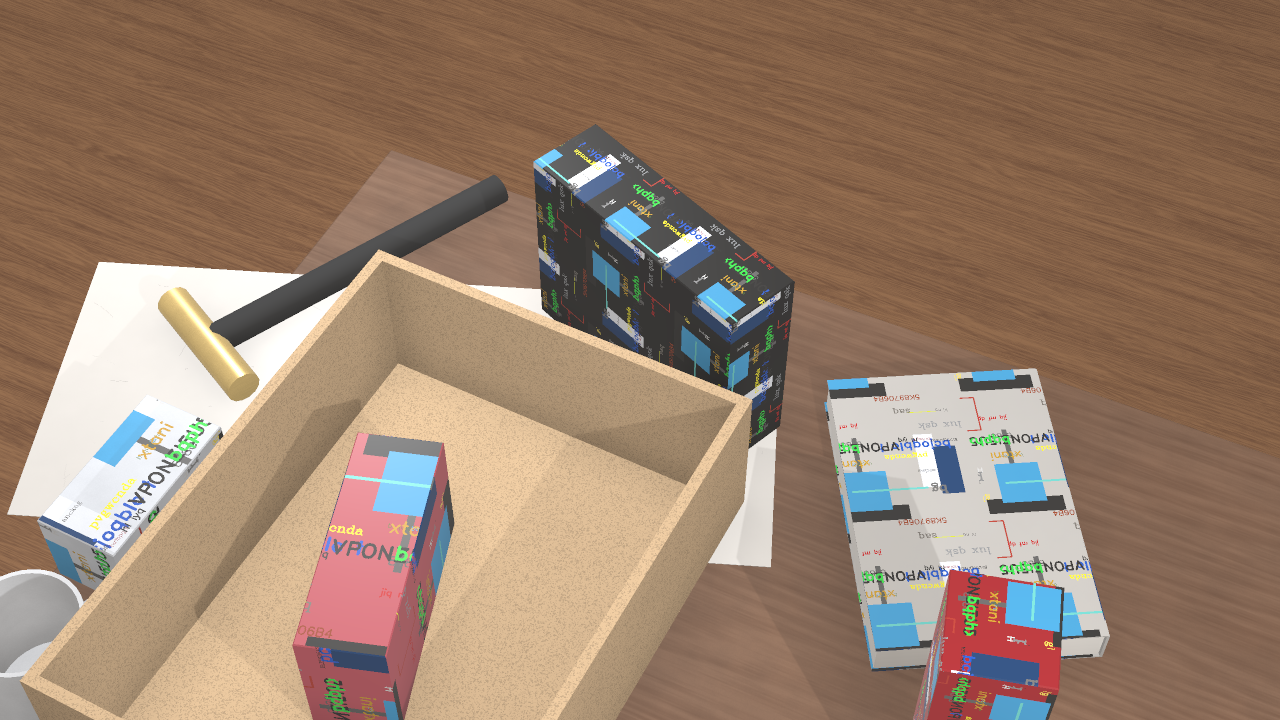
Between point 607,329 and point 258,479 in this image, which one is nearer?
point 258,479

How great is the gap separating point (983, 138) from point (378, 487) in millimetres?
1483

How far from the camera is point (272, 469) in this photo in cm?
128.4

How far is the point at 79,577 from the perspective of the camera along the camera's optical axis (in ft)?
4.196

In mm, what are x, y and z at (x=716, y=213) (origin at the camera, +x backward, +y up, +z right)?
(-2403, 193, 101)

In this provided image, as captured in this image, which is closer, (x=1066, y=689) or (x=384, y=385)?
(x=1066, y=689)

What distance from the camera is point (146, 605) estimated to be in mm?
1192

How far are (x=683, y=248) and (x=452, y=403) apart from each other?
236 mm

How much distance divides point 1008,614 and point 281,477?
0.540 metres

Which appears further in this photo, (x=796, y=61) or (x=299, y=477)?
(x=796, y=61)

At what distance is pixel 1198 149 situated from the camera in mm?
2482

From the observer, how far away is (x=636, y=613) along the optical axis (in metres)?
1.166

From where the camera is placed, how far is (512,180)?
244.0 centimetres

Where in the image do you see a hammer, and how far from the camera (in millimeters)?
(310,288), 1433 millimeters

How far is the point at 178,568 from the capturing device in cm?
121.3

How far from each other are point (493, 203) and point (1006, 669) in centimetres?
66.4

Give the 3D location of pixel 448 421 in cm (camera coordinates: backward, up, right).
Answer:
(-137.5, -4.6, -14.4)

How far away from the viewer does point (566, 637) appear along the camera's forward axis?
1.257 metres
